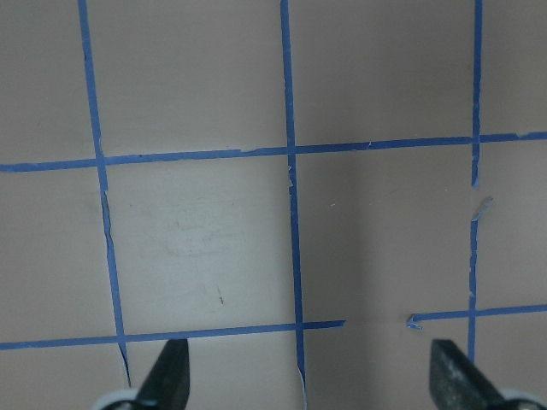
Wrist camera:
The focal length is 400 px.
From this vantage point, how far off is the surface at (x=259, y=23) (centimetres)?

around 48.5 centimetres

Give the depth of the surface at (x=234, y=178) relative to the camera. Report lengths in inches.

around 20.2 inches

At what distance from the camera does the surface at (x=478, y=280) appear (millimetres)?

around 547 millimetres

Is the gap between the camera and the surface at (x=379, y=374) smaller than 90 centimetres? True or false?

true

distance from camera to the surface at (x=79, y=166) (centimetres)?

around 50.2 centimetres

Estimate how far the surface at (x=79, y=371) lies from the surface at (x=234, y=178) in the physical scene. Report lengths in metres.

around 0.342 metres

